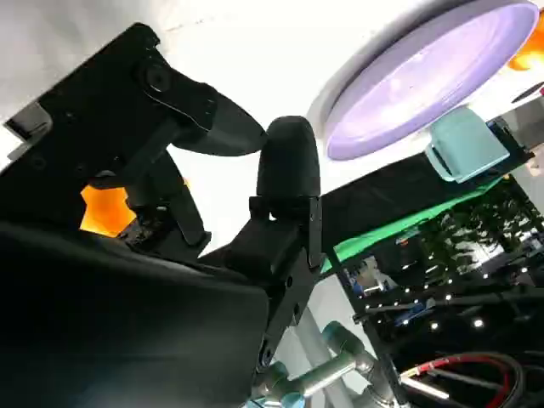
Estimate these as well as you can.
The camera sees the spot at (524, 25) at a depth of 0.9 ft.
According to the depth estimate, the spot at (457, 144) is 1.6 ft from the camera.
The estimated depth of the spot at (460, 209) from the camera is 12.9 ft.
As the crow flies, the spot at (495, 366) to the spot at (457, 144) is 15.2 ft.
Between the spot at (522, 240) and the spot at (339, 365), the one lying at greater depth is the spot at (522, 240).
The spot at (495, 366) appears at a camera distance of 12.9 ft.
